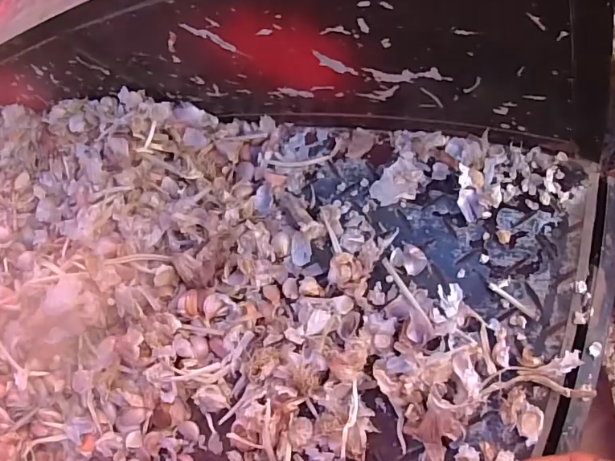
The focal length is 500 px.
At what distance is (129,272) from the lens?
0.475 meters

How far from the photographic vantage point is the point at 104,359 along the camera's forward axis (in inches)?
17.61

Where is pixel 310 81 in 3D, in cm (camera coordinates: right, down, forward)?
(0.5, -13.0, 41.5)

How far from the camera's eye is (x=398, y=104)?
1.361 feet

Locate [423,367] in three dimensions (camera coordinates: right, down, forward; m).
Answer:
(0.090, 0.101, 0.359)

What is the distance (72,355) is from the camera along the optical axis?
0.447 metres

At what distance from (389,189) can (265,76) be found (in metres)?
0.148

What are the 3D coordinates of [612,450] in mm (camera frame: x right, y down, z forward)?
(308, 189, 382)

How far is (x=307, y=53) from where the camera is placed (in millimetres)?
374

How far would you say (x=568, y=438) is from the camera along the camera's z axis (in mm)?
325

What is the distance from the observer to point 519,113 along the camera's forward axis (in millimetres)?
365

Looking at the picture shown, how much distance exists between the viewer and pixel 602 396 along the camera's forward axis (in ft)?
1.328

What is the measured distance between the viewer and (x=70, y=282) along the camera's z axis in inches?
17.30
